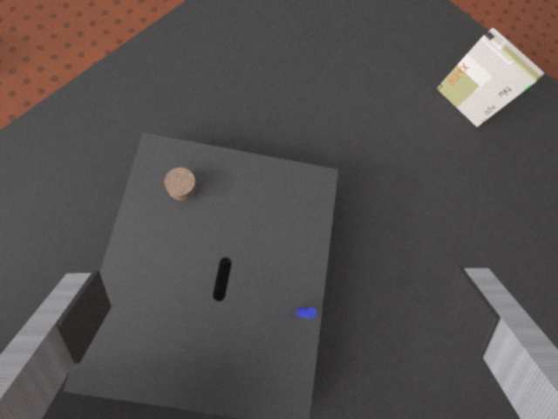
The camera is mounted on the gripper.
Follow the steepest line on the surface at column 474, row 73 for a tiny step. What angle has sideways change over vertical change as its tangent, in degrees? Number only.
0
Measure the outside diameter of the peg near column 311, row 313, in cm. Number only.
0.5
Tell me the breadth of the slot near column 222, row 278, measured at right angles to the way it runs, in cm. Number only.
0.7
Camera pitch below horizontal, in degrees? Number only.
73
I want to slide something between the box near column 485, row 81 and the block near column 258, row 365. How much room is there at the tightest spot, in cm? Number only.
11.6
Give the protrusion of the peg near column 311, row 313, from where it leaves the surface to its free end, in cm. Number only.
2.8
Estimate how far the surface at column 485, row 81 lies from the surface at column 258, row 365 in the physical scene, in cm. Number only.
22.2
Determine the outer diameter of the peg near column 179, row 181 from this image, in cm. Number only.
1.6
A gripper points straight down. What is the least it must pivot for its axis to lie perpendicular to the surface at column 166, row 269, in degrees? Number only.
0
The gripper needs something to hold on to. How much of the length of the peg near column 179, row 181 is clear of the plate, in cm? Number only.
0.9
